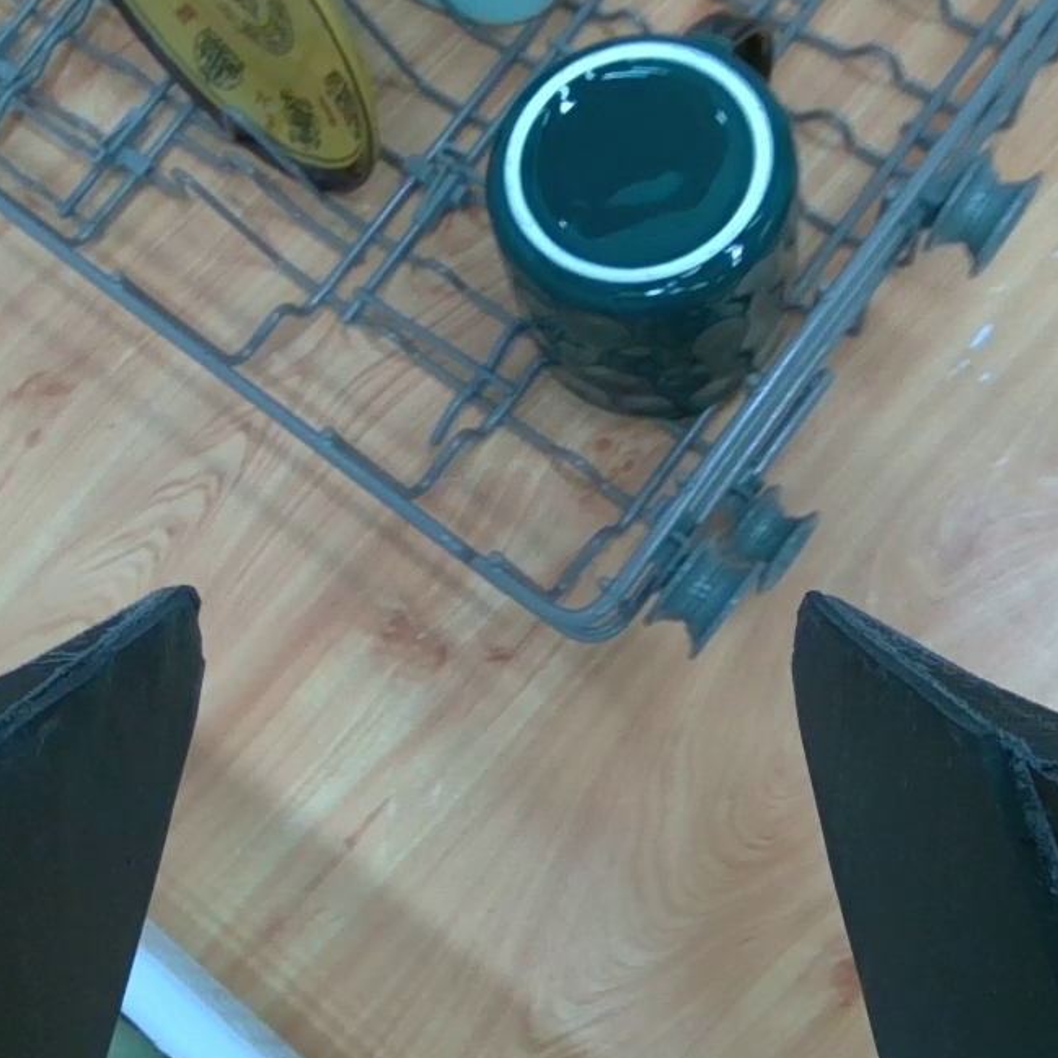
What is the position of the mug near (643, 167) expressed in the camera frame? Axes: x right, y down, z forward. Answer in cm.
Answer:
(3.7, -8.5, 27.6)
